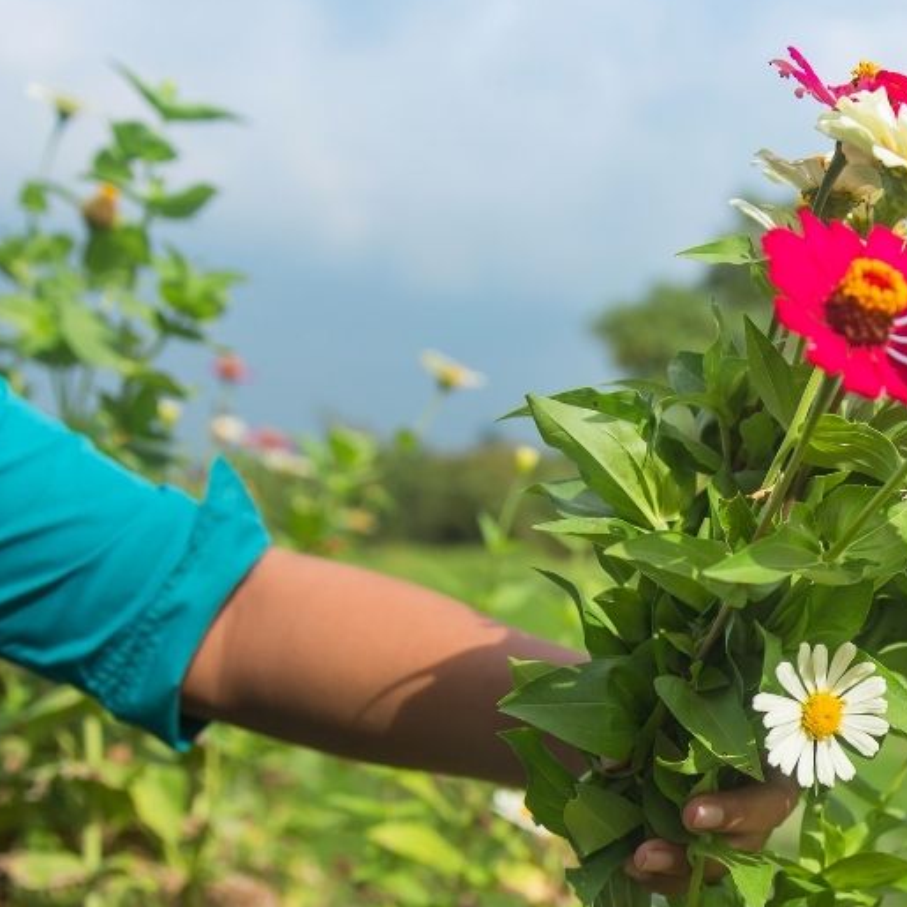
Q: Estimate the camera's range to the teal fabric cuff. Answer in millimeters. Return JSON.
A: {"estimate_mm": 1111}
